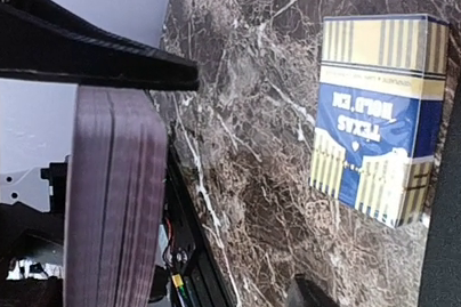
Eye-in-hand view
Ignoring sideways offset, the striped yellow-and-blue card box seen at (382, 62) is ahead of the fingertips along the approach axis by 8 centimeters.
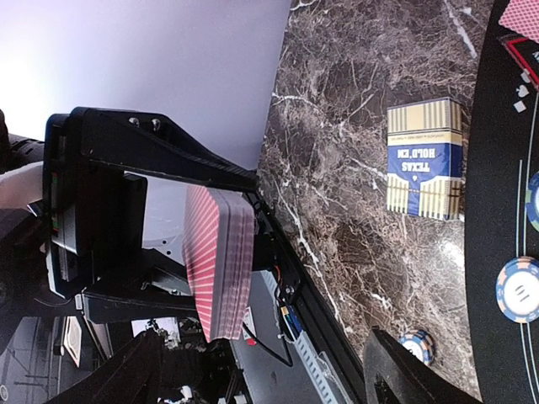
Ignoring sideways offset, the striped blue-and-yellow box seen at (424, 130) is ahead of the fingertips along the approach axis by 14 centimeters.
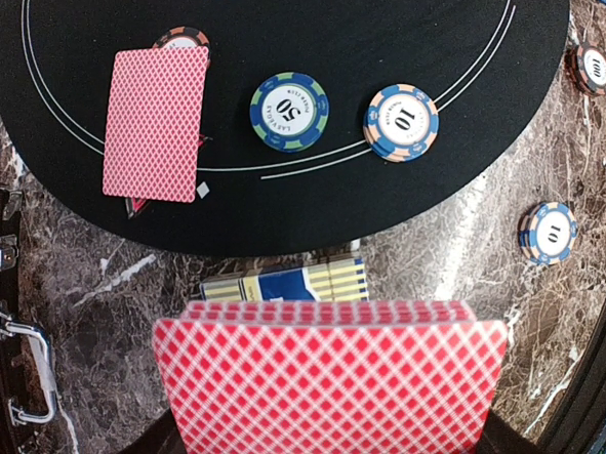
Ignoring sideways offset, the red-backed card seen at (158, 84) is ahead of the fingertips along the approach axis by 13 centimeters.
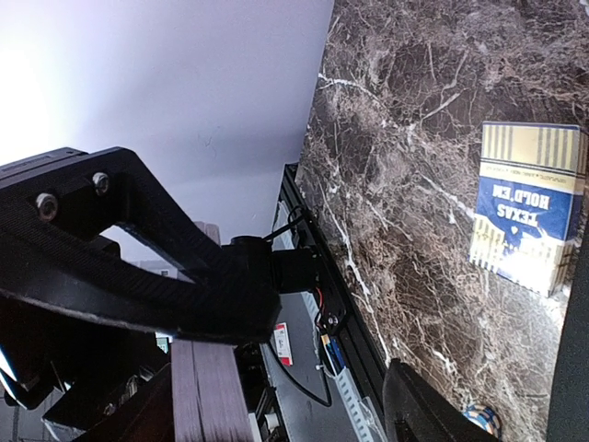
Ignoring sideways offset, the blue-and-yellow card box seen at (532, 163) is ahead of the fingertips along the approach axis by 7 centimeters.
